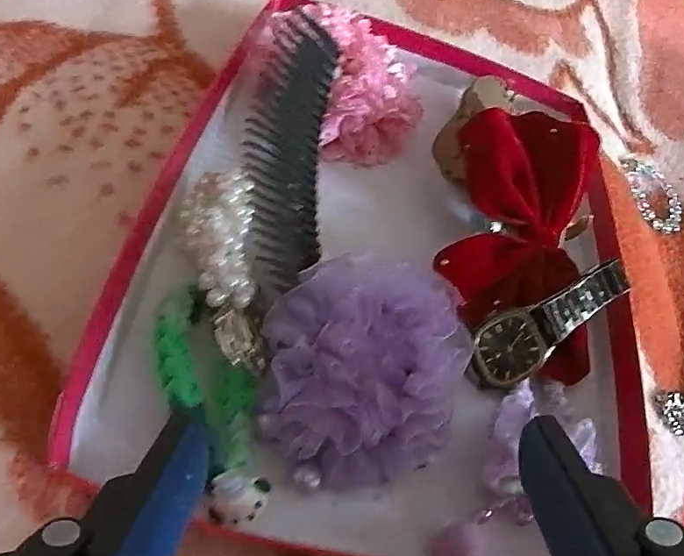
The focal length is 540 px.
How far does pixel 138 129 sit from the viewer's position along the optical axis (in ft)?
0.786

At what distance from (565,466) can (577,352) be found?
14.4cm

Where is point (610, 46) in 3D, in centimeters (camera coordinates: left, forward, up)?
(-25.2, 43.2, 22.0)

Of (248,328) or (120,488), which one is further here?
(248,328)

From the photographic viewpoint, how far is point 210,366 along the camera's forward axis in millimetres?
177

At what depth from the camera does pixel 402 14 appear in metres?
0.354

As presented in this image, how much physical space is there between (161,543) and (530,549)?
14.6cm

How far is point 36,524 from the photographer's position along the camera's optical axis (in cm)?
13.2

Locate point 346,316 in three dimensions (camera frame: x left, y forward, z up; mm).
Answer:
(-2, 177, -12)

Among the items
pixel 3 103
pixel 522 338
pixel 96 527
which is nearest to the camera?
pixel 96 527

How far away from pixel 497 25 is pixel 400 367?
32.6 cm

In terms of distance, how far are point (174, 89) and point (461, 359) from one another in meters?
0.198

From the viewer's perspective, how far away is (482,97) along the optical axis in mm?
282

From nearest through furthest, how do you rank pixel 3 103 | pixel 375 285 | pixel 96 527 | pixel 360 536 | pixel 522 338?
pixel 96 527 → pixel 360 536 → pixel 375 285 → pixel 522 338 → pixel 3 103

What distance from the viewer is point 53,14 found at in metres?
0.273

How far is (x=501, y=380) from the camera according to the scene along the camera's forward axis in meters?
0.208

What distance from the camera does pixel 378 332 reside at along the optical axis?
0.588 feet

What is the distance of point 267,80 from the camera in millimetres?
218

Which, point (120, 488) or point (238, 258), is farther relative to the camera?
point (238, 258)

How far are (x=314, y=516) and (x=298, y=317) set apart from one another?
66 mm

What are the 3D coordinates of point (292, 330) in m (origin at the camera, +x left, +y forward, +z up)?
(0.016, 0.173, -0.017)

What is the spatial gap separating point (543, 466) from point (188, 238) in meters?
0.142

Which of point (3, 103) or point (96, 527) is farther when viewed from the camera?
point (3, 103)
